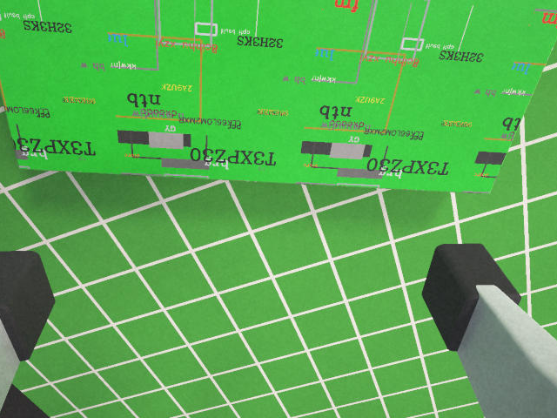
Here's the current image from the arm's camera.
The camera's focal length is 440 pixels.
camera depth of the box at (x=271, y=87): 155mm
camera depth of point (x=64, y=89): 149mm
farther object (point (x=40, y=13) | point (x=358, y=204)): point (x=358, y=204)
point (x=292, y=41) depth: 147mm
